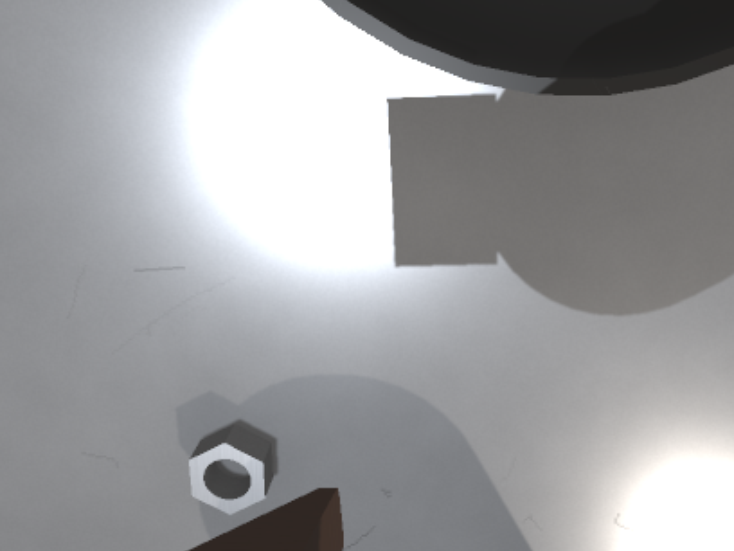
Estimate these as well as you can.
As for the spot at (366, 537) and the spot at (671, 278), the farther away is the spot at (366, 537).
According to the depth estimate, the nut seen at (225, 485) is 22.6 centimetres from the camera.
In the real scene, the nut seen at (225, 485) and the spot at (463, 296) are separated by 8.4 centimetres, point to point.
